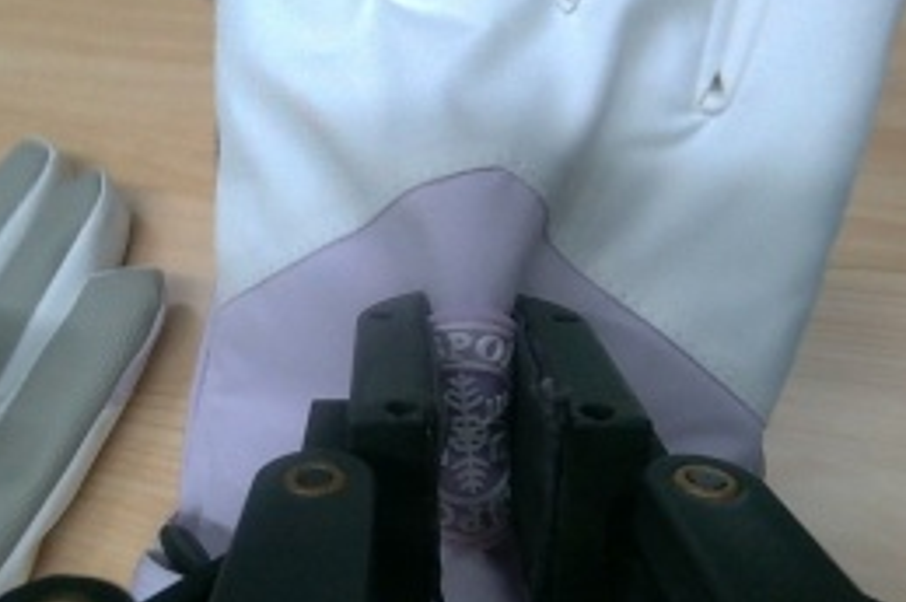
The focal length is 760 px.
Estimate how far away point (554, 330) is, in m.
0.093
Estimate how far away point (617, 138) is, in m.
0.103
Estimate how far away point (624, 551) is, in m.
0.075
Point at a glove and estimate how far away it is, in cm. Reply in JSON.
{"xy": [547, 96], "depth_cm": 9.7}
